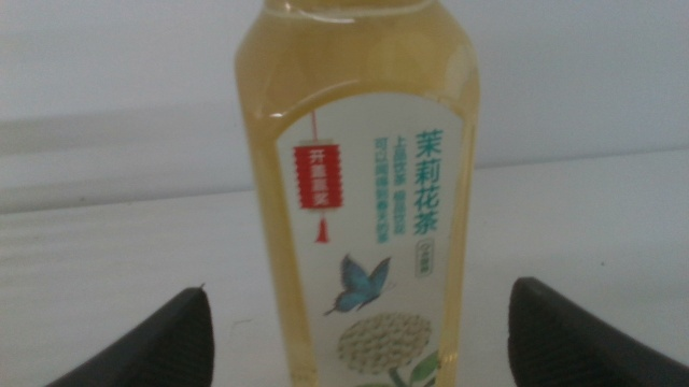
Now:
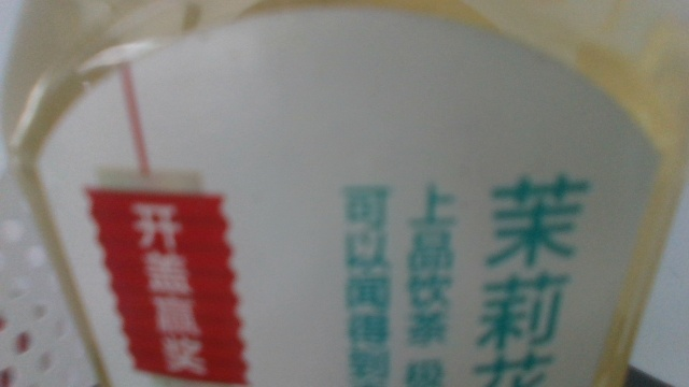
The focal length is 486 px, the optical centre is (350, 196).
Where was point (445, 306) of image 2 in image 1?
moved
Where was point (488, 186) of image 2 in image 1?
moved
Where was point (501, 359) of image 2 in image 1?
on the gripper
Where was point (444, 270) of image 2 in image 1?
moved
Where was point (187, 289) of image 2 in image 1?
moved
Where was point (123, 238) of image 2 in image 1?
moved
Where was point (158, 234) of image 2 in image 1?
moved
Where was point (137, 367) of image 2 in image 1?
on the gripper
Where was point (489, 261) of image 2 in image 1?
moved
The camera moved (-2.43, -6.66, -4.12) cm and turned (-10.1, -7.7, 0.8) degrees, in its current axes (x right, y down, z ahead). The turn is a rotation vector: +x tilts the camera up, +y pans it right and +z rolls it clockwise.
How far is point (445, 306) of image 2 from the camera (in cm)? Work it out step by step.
In image 1: it moved, so can't triangulate
Depth by eye ≈ 10.6 cm
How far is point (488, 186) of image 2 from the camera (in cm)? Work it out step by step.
In image 1: it moved, so can't triangulate
Depth by eye ≈ 11.4 cm
